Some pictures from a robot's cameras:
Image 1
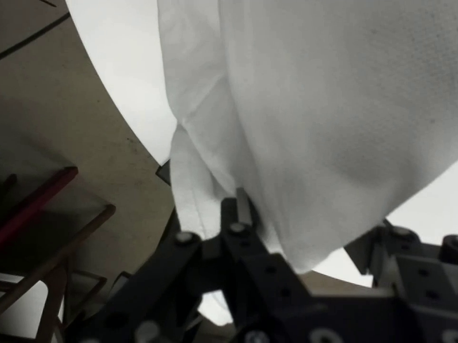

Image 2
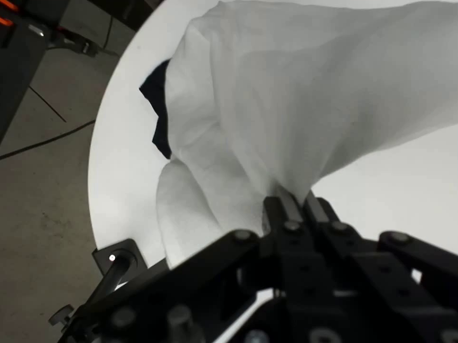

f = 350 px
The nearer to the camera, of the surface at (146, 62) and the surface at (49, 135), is the surface at (146, 62).
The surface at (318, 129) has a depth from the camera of 0.165 m.
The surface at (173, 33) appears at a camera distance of 0.599 m.
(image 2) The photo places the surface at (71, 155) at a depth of 1.485 m.
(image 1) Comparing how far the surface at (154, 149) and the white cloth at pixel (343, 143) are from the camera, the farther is the surface at (154, 149).
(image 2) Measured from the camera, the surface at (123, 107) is 0.632 m away.
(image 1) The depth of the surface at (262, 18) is 0.128 m.
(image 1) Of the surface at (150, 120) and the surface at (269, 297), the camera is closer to the surface at (269, 297).
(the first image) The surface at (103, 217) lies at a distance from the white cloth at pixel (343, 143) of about 1.598 m.
